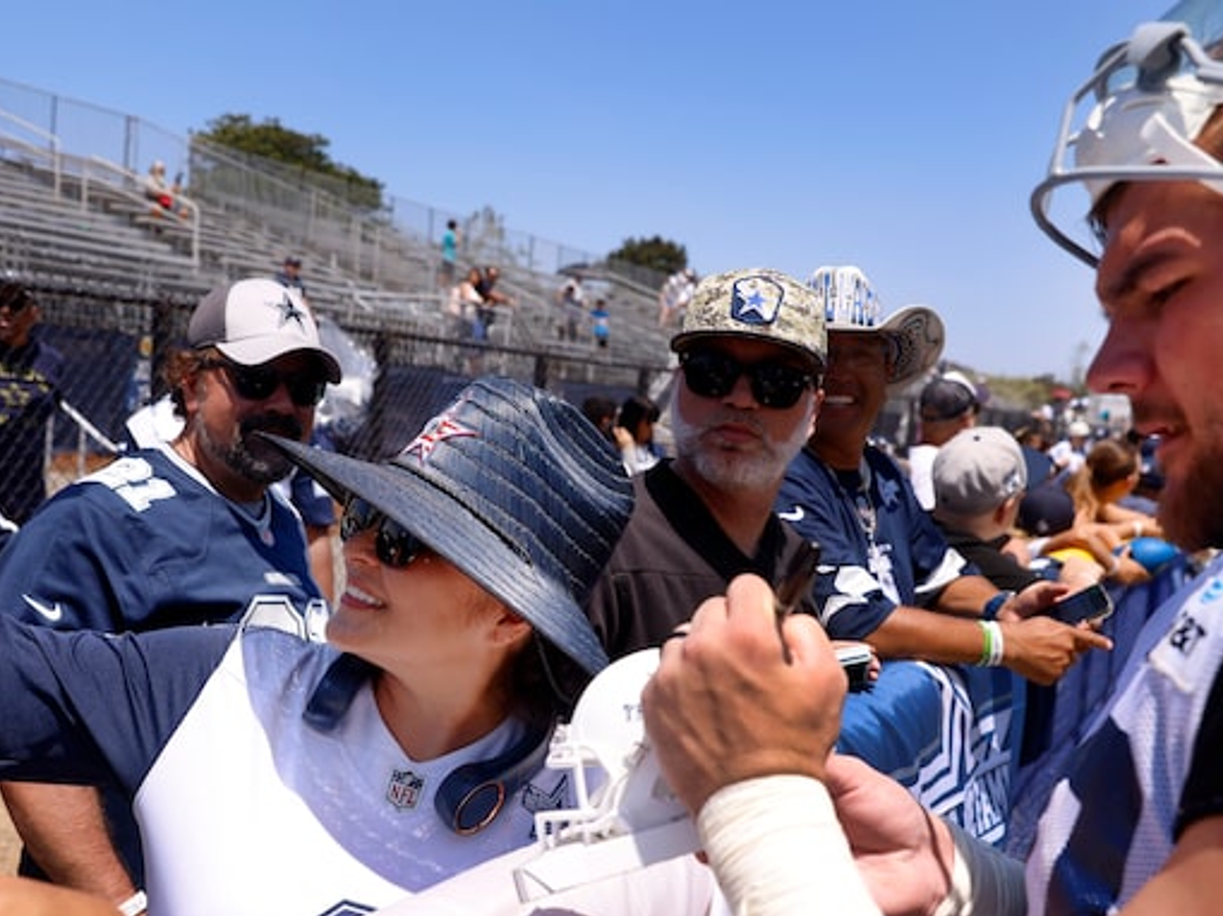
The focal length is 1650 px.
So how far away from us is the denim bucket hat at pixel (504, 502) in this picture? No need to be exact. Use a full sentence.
The camera is separated from the denim bucket hat at pixel (504, 502) by 58in.

